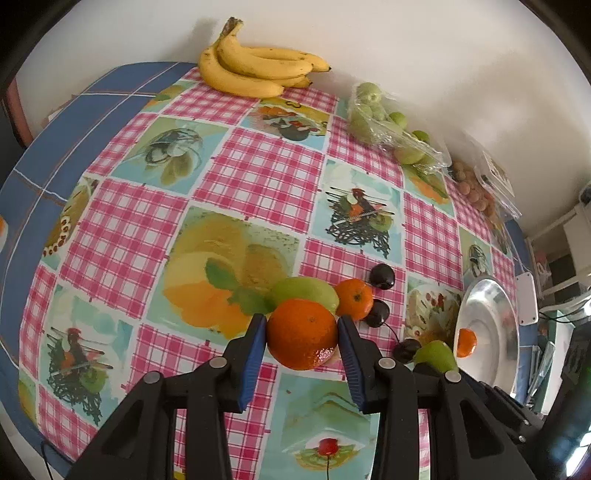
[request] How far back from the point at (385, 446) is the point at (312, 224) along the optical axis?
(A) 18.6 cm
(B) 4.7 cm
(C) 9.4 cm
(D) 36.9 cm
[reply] A
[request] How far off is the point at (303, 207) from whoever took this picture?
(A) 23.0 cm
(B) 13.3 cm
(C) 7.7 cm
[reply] A
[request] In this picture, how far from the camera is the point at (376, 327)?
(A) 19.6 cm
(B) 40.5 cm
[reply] A
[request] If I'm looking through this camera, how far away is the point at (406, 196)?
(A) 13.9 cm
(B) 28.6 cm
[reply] B
